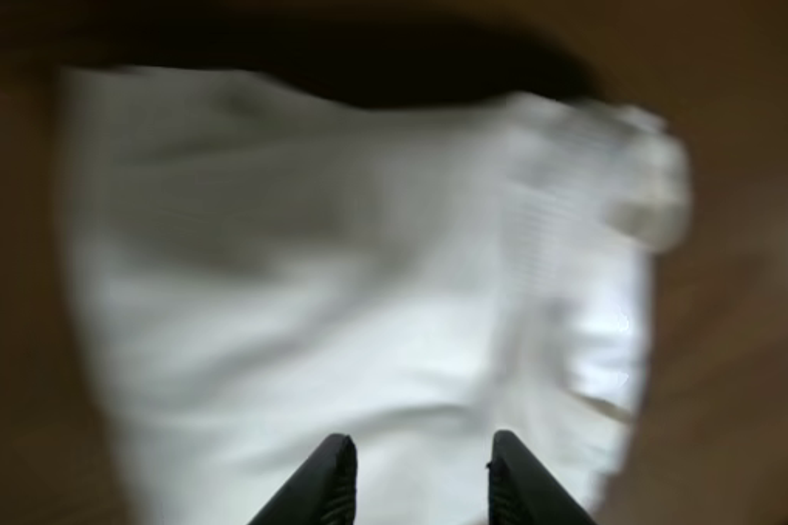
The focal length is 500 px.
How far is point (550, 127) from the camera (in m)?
0.214
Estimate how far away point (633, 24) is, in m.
0.213
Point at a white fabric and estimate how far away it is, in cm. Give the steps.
Pixel: (361, 273)
Edges: (75, 309), (646, 331)
Apparent size = √((646 - 75)² + (331 - 309)²) = 571 px
True size ≈ 25.2 cm
Depth = focal length × true size / apparent size = 500 × 25.2 / 571 = 22.1 cm
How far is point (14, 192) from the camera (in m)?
0.170
